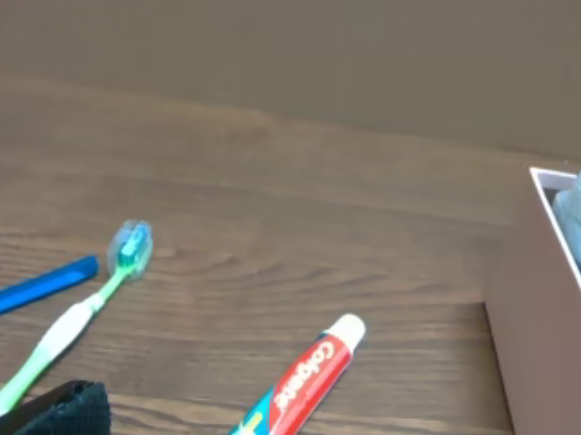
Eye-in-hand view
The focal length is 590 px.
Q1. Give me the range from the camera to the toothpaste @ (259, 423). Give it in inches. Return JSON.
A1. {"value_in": 10.9}

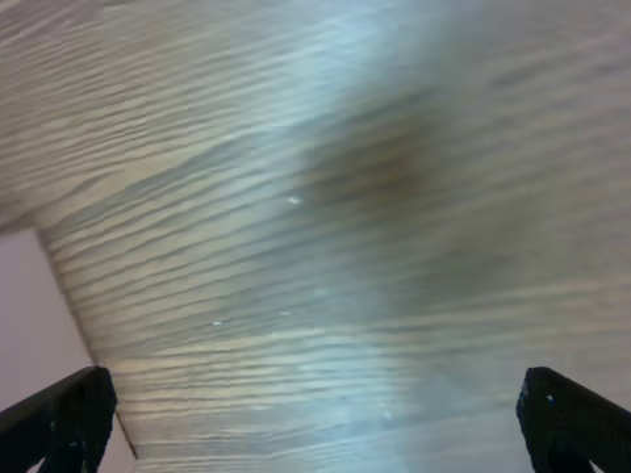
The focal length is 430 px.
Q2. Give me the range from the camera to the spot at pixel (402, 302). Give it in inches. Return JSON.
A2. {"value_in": 9.8}

